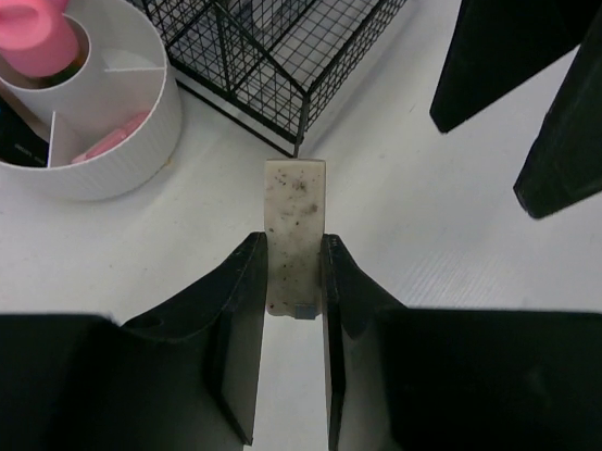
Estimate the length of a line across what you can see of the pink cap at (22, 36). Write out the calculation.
Actual size: about 4.0 cm
Endpoints: (1, 53), (57, 9)
Apparent size = sqrt((57 - 1)^2 + (53 - 9)^2) = 71 px
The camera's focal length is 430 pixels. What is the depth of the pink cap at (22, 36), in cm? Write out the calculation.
Depth = focal length * actual size / apparent size = 430 * 4.0 / 71 = 24.2 cm
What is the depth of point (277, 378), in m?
0.330
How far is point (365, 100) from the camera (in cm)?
41.9
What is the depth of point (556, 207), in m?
0.115
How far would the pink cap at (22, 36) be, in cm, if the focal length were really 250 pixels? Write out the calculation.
Depth = focal length * actual size / apparent size = 250 * 4.0 / 71 = 14.1 cm
